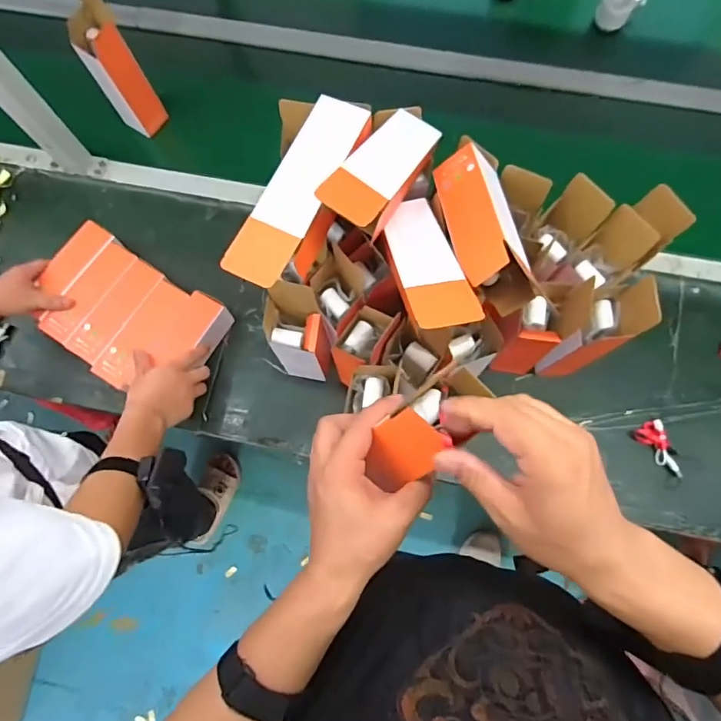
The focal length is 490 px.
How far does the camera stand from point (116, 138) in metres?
0.891

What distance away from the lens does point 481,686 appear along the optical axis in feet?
0.967

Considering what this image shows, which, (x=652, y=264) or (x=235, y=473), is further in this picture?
(x=235, y=473)

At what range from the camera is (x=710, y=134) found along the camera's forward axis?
4.473ft

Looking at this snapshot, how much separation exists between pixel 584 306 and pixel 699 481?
1.163ft

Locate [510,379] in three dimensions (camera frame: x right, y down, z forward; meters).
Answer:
(0.238, 0.030, 0.773)

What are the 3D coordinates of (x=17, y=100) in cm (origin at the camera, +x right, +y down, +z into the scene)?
(-49.1, -37.3, 69.9)

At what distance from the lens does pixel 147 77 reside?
852 millimetres

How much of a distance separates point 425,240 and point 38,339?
0.617 m

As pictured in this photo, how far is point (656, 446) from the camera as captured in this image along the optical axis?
73.1 cm

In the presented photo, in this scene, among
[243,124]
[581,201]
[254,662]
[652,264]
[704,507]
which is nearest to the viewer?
[254,662]

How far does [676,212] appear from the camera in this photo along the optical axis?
0.577 metres

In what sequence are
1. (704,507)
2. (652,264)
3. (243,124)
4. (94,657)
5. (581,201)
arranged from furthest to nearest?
(94,657)
(243,124)
(652,264)
(704,507)
(581,201)

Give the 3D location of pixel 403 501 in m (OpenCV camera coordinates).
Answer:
(0.035, 0.113, 0.390)

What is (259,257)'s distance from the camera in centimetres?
50.8

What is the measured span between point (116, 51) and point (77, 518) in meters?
0.701

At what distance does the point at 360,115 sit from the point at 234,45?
1.674 feet

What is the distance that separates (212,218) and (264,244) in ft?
1.281

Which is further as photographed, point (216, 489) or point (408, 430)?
point (216, 489)

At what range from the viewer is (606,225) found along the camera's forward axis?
1.995 feet

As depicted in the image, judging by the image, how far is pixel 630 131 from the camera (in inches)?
53.33

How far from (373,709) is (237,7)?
1463 millimetres

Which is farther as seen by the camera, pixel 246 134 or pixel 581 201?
pixel 246 134
